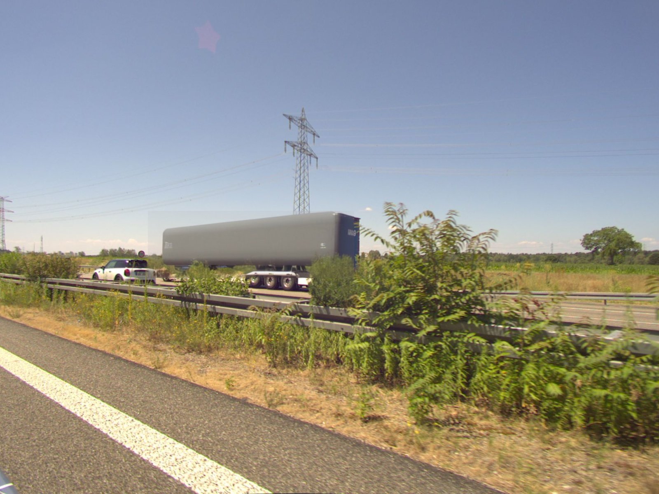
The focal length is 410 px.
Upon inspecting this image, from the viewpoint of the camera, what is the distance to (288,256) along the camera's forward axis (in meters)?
22.0

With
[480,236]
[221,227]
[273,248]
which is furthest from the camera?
[221,227]

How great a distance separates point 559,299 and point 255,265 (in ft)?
68.1

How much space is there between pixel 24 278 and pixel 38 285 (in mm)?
1126

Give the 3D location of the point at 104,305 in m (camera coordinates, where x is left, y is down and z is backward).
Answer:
(6.13, 1.56, -10.75)

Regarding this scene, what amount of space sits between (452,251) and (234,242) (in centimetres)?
2147

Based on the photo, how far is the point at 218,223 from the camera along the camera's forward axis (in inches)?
993

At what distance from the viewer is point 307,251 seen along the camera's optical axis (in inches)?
835

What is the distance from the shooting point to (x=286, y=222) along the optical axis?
72.9ft

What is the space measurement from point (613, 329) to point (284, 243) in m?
18.8

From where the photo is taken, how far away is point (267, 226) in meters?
23.0

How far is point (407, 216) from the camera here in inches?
189

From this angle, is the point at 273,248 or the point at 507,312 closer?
the point at 507,312

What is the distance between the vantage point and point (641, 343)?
3.23m

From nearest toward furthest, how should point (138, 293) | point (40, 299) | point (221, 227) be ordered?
point (138, 293), point (40, 299), point (221, 227)

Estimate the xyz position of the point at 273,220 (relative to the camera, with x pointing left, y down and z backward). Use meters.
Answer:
(3.12, -1.43, -22.77)

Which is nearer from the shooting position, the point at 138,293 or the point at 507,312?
the point at 507,312

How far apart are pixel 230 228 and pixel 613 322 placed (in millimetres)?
22738

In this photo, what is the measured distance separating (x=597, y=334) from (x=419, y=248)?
5.73ft

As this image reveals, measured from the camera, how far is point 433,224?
4.39 m

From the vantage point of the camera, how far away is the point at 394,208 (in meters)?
5.16

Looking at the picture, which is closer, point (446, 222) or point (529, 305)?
point (529, 305)

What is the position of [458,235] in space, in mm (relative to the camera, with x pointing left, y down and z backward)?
(-1316, -118, -4333)
